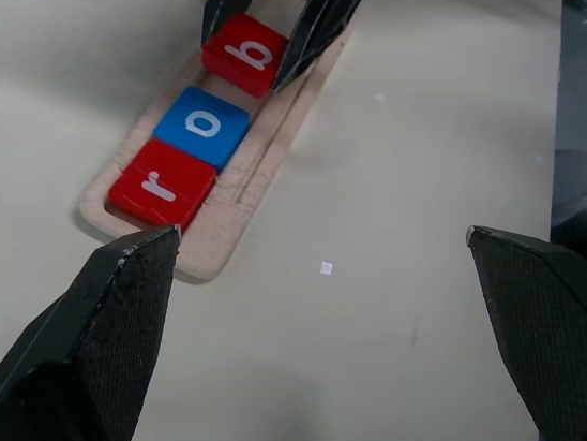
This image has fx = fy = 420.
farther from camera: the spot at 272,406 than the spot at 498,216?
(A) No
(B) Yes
A
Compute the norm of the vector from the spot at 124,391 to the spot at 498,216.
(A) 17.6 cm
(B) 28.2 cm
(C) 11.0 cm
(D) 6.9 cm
A
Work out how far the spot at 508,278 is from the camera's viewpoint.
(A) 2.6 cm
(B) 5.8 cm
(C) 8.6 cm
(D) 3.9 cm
C
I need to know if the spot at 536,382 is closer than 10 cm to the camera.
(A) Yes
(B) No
A
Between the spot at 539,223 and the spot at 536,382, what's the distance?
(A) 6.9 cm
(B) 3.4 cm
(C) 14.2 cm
C
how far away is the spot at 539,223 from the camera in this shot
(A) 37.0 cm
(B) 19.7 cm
B
